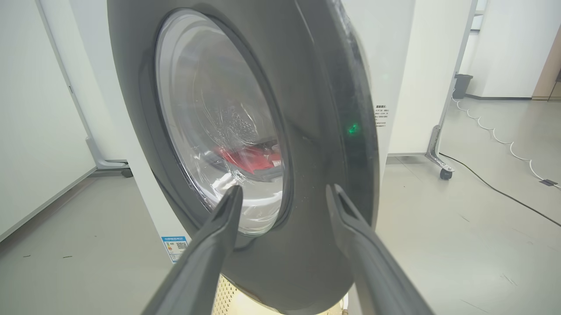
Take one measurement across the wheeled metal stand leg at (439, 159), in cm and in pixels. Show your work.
Physical size ≈ 22.7 cm
Endpoints: (431, 134), (445, 179)
Size in pixels = sqrt((445 - 431)^2 + (179 - 134)^2) = 47 px
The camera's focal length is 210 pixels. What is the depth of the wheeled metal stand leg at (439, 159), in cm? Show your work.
Depth = focal length * physical size / size in pixels = 210 * 22.7 / 47 = 101.4 cm
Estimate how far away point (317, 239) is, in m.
0.152
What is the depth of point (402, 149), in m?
1.078
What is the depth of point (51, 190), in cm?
80.8
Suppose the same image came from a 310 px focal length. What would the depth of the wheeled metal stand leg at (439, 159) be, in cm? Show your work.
Depth = focal length * physical size / size in pixels = 310 * 22.7 / 47 = 149.7 cm
